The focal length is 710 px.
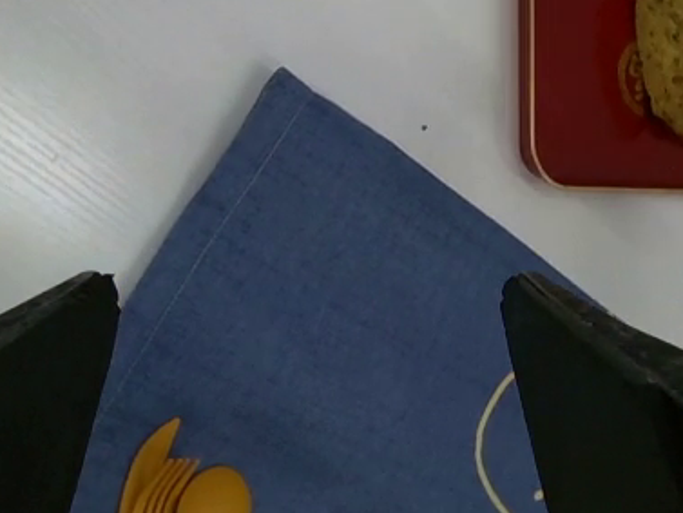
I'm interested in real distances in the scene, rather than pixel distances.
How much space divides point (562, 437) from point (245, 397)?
26.9cm

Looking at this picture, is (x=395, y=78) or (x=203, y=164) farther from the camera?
(x=395, y=78)

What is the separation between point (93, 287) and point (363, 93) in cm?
28.5

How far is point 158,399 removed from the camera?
35.2 centimetres

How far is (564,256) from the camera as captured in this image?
465mm

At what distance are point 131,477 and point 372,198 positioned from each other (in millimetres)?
190

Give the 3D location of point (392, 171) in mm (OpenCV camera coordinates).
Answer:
(29, -49, 403)

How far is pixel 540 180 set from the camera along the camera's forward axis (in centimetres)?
45.4

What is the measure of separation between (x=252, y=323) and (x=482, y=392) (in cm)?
15.4

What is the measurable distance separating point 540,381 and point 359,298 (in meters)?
0.268

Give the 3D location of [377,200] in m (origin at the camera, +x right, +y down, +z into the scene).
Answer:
(0.020, -0.032, 0.399)

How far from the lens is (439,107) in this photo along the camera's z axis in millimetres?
420

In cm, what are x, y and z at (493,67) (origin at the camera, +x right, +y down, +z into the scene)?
(9.5, -11.8, 43.6)

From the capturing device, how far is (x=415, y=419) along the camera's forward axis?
0.414 meters

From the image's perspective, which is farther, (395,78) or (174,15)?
(395,78)

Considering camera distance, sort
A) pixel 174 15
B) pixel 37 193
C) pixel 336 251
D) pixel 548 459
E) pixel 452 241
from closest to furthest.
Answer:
pixel 548 459 < pixel 37 193 < pixel 174 15 < pixel 336 251 < pixel 452 241

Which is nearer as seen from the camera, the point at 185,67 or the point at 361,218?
the point at 185,67

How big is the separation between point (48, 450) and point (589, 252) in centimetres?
41.7

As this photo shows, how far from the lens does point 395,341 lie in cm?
40.8

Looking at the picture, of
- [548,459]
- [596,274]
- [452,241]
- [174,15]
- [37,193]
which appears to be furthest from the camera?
[596,274]

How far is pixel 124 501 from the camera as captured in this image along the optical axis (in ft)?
1.140

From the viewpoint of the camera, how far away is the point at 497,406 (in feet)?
1.445

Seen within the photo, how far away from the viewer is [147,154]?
0.348 metres
